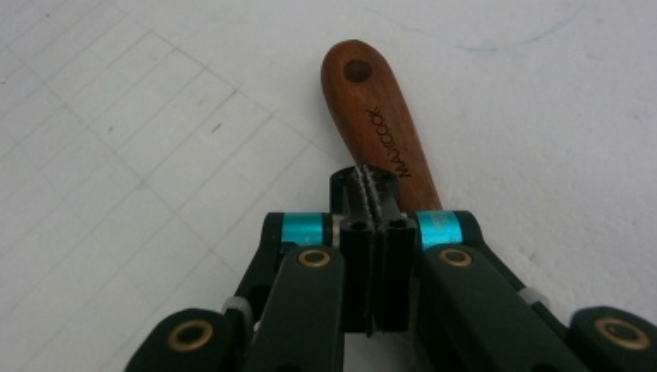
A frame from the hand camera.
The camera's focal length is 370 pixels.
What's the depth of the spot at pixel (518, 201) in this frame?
About 10.8cm

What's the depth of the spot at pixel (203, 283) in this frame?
About 11.1cm

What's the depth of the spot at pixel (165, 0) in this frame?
About 16.9cm

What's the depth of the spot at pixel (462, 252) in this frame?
About 7.0cm

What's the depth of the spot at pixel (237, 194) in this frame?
About 12.2cm

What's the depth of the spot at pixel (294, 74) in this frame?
About 13.9cm

